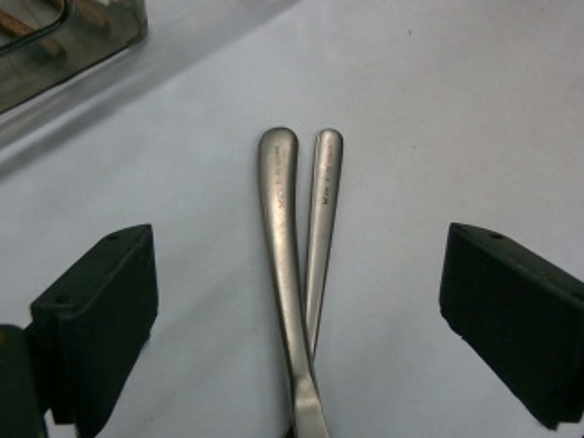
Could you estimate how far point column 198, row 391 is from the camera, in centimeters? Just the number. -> 14.7
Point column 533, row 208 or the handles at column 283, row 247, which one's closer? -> handles at column 283, row 247
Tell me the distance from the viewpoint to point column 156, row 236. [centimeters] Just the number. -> 15.9
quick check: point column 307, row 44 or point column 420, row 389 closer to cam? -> point column 420, row 389
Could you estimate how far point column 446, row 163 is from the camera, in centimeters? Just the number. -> 20.0
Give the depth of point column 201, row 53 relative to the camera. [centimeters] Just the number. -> 18.5
